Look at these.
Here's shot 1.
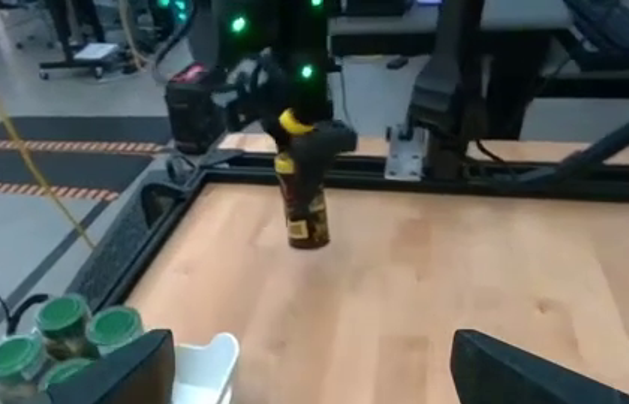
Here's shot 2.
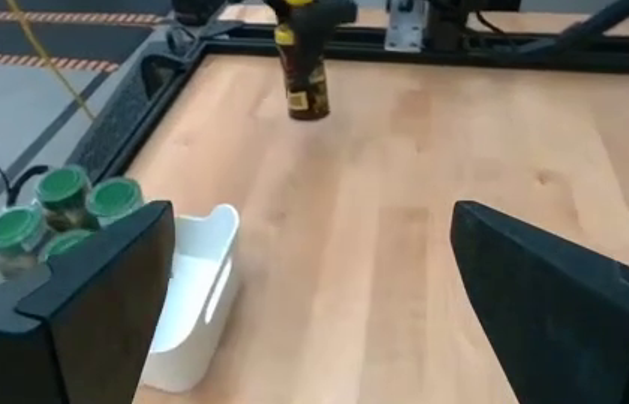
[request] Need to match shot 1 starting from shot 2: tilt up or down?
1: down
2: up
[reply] 2
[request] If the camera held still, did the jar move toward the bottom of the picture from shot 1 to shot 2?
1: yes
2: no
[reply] 2
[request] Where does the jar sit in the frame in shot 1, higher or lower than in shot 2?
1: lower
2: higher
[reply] 1
